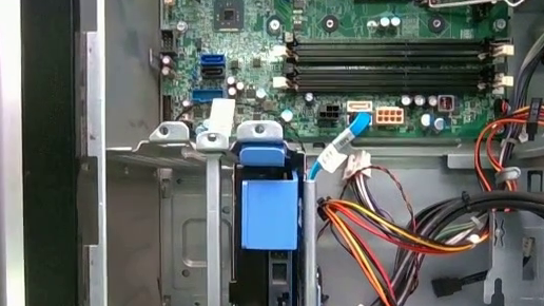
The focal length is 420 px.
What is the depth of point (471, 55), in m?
0.285
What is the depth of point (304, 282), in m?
0.169
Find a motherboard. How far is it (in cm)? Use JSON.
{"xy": [317, 33], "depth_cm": 29.4}
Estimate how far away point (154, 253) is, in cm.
29.4
